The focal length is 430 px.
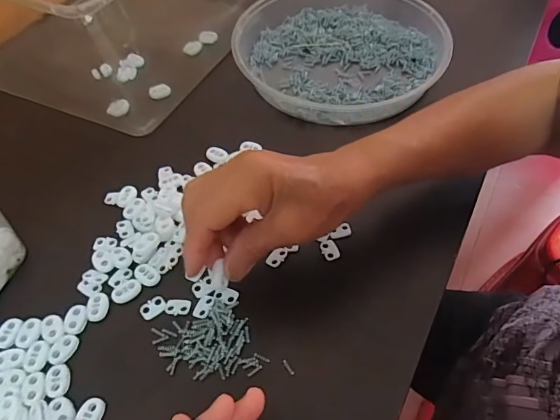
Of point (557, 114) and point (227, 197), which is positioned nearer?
point (227, 197)

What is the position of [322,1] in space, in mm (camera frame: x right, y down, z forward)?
(56, -263, 552)

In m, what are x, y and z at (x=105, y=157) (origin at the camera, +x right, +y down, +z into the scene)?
(-0.168, -0.051, 0.434)

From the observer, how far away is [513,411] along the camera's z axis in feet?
1.00

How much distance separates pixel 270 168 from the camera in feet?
0.83

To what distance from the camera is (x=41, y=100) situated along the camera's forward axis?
1.630 feet

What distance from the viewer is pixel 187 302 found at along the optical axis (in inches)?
13.13

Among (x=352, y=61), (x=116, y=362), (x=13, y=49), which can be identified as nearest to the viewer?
(x=116, y=362)

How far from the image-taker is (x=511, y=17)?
0.60 metres

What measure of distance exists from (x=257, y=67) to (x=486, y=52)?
1.178ft

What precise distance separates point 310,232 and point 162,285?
0.14m

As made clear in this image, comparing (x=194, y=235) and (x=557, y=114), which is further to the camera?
(x=557, y=114)

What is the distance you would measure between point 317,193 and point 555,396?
8.37 inches

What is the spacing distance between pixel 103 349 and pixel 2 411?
0.07 meters

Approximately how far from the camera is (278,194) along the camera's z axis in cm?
25.4

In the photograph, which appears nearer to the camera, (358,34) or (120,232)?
(120,232)

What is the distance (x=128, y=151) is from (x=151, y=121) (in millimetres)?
45

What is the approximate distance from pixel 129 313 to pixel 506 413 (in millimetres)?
301

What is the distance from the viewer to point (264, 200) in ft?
0.83

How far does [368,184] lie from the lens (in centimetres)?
27.4

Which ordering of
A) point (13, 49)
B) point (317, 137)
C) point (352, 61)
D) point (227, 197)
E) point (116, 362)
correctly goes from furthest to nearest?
point (13, 49) → point (352, 61) → point (317, 137) → point (116, 362) → point (227, 197)

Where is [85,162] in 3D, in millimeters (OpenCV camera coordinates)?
(-187, -45, 434)

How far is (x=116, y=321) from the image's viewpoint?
32.8cm
